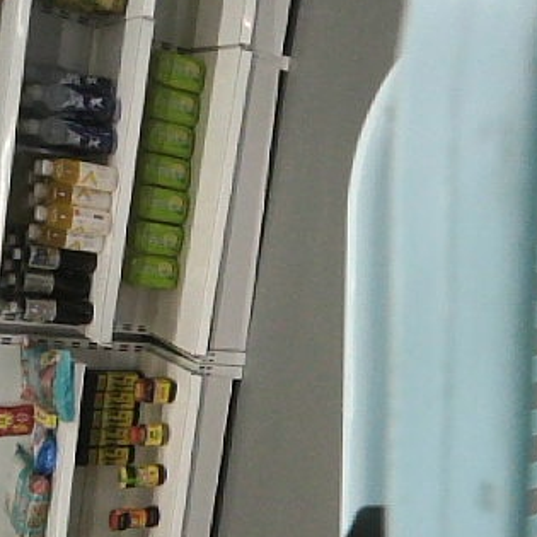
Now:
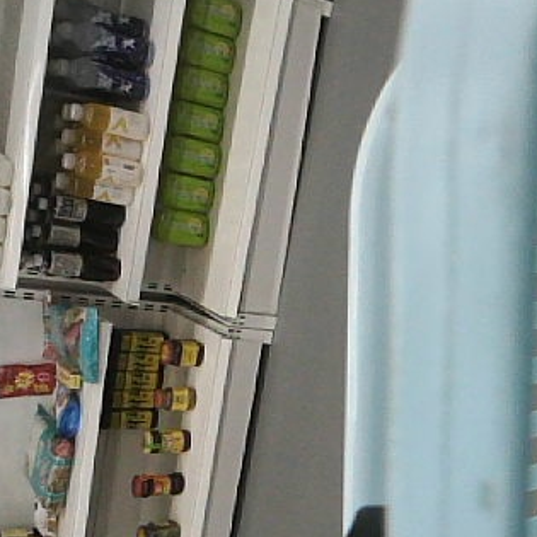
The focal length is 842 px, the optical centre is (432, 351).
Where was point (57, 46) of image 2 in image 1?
[28, 107]
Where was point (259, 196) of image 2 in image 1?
[225, 240]
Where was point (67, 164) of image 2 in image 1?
[39, 216]
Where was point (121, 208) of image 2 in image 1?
[93, 255]
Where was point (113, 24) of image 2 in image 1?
[81, 85]
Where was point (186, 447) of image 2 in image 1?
[161, 481]
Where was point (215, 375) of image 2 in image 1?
[187, 411]
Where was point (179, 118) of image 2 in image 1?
[147, 169]
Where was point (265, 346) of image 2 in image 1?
[235, 382]
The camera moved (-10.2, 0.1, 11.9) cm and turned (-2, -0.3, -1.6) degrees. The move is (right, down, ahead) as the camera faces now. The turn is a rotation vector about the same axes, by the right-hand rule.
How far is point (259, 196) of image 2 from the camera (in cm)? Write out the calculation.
Same point in image 1: (225, 240)
Lens distortion: small
Corrected for the turn = (225, 240) rotated by (2, 0.3, 1.6) degrees = (232, 204)
Parallax in x = 232 - 259 = -27 px
Pixels from centre = 232 - 432 = -200 px
Depth = (focal length * move right - pixels from centre * move ahead) / parallax = (842 * (-10.2) - (-200) * 11.9) / (-27) = (-8588.4 - (-2380)) / (-27) = -6208.4 / (-27) = 229.9 cm
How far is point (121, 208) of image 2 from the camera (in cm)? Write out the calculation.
Same point in image 1: (93, 255)
Lens distortion: small
Corrected for the turn = (93, 255) rotated by (2, 0.3, 1.6) degrees = (100, 216)
Parallax in x = 100 - 121 = -21 px
Pixels from centre = 100 - 432 = -332 px
Depth = (focal length * move right - pixels from centre * move ahead) / parallax = (842 * (-10.2) - (-332) * 11.9) / (-21) = (-8588.4 - (-3950.8)) / (-21) = -4637.6 / (-21) = 220.8 cm
